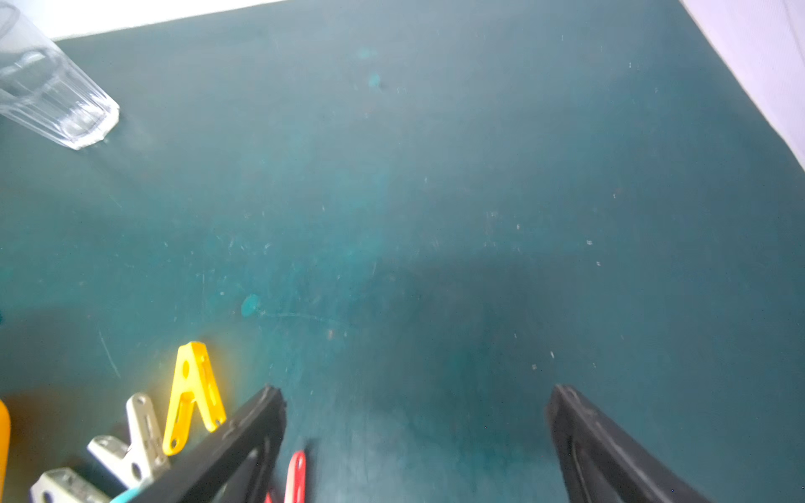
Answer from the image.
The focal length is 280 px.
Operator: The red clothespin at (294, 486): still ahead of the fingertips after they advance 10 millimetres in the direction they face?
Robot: yep
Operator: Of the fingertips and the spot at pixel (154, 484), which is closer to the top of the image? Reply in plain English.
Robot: The fingertips are closer to the top edge than the spot at pixel (154, 484).
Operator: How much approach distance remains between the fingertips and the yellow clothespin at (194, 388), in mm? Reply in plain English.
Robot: About 55 millimetres, forward only.
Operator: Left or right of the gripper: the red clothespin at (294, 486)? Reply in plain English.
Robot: Left!
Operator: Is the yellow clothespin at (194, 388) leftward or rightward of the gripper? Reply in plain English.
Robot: Left, that's it.
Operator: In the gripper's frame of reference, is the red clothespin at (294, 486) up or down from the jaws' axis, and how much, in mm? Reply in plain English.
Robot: For the arm to point straight at the red clothespin at (294, 486), its up/down shift in the gripper's frame is 88 millimetres down.
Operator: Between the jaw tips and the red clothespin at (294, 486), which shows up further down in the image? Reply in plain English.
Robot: In the image, the red clothespin at (294, 486) appears further down.
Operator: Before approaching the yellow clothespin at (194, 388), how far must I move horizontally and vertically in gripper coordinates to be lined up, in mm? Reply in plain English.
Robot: It's 135 millimetres to the left and 61 millimetres down in the gripper's frame.
